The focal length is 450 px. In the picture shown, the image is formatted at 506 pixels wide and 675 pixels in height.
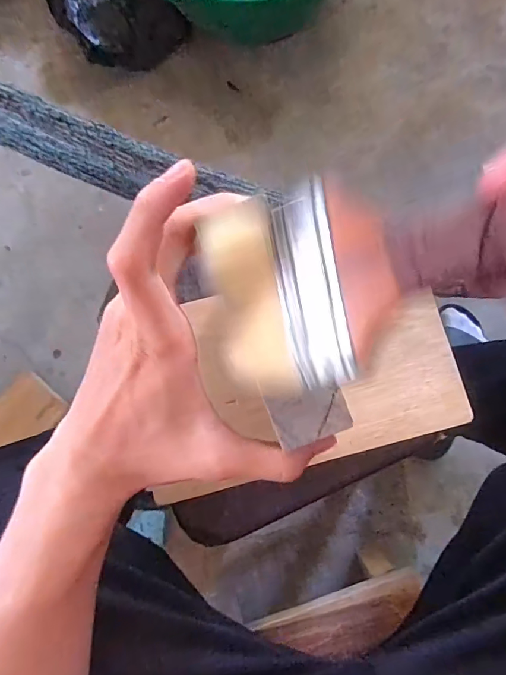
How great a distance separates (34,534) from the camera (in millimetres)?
219

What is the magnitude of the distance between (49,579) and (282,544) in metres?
0.639

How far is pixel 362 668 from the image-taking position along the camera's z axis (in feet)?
1.135

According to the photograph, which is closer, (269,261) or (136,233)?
(136,233)

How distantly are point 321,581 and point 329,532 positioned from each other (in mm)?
82

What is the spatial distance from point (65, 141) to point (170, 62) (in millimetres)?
590

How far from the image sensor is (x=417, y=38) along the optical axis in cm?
95.9

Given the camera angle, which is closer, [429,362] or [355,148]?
[429,362]

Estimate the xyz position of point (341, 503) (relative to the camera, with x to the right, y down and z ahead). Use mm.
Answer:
(158, 297, 785)

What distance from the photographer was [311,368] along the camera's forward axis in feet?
0.591

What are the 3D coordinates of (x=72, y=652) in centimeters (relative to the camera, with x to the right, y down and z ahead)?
(-9.7, 17.0, 24.0)

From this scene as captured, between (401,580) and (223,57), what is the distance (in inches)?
42.33

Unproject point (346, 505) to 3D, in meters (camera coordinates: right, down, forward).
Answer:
(0.168, 0.300, 0.784)

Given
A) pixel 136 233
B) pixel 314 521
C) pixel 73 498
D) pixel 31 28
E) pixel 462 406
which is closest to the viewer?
pixel 136 233

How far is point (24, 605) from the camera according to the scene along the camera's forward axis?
8.48 inches

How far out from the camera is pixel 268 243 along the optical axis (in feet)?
0.627

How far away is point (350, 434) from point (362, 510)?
49.2 centimetres

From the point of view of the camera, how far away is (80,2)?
0.942m

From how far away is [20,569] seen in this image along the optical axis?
0.714 ft

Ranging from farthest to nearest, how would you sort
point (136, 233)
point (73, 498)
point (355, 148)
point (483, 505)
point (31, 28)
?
1. point (31, 28)
2. point (355, 148)
3. point (483, 505)
4. point (73, 498)
5. point (136, 233)

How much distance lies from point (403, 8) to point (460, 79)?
0.679 feet

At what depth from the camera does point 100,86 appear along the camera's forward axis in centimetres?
99.2

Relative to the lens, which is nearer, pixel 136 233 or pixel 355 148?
pixel 136 233
